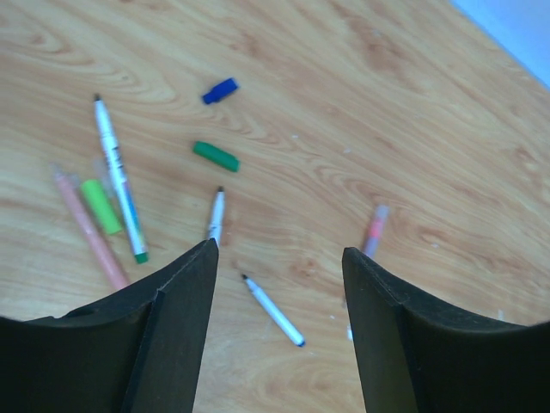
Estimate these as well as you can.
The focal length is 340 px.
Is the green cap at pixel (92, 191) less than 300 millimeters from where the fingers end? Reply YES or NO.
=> YES.
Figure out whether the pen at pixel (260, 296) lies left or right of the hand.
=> left
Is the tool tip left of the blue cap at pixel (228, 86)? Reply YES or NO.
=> NO.
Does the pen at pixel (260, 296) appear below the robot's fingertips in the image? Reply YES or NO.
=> YES.
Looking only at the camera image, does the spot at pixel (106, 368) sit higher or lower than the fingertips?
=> Lower.
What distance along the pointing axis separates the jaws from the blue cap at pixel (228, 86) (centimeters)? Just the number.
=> 19.3
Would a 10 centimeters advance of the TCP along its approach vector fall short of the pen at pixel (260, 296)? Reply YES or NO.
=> NO.
